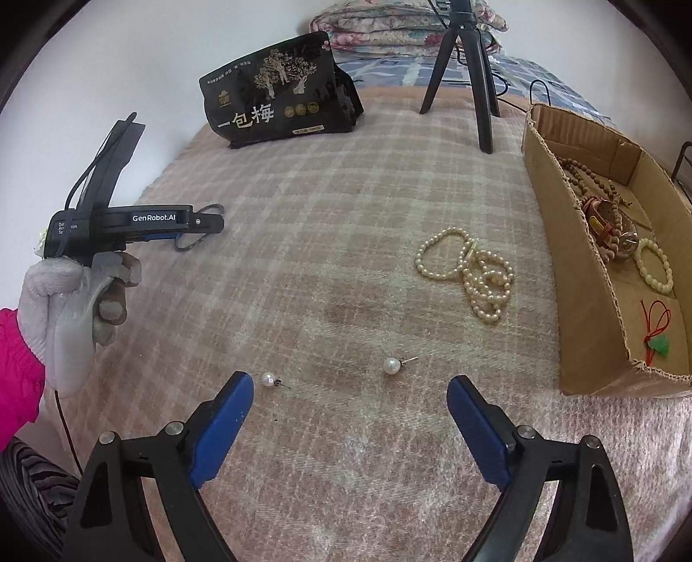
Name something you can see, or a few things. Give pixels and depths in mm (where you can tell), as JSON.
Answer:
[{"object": "black tripod", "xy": [469, 65]}, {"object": "cardboard box", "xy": [558, 242], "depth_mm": 126}]

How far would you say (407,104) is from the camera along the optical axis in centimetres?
31.6

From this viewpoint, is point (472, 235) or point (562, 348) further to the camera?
point (472, 235)

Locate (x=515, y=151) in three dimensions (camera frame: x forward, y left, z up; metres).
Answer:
(0.219, -0.186, 0.166)

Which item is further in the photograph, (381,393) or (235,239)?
(235,239)

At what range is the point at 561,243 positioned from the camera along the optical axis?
119 millimetres

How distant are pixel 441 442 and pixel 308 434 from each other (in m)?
0.069

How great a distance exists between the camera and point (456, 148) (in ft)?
0.757

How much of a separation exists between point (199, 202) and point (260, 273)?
18.7 centimetres

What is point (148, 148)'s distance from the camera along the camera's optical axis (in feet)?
1.222

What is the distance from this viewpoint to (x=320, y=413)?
0.134m

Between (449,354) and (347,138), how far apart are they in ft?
0.901

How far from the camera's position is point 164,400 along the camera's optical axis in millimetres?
158

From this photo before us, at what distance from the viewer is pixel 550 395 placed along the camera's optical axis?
0.350 feet

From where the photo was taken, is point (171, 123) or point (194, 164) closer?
point (194, 164)

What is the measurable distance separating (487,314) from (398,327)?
0.053 m

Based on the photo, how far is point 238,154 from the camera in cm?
33.6

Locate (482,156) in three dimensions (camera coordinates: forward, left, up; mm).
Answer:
(218, -138, 147)
